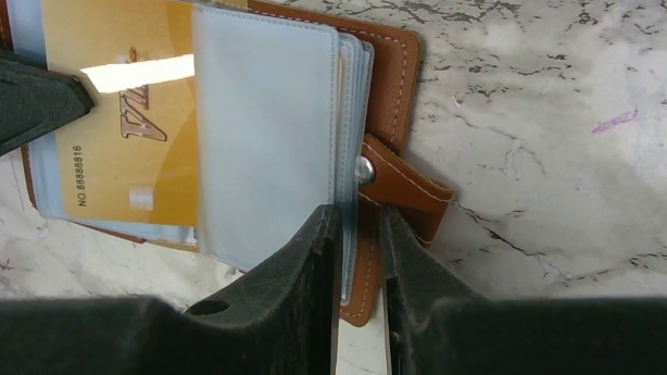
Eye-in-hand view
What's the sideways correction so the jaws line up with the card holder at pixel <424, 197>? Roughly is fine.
right: 2cm
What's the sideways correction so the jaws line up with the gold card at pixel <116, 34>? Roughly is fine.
left: 8cm
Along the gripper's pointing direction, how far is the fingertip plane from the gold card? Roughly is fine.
5cm
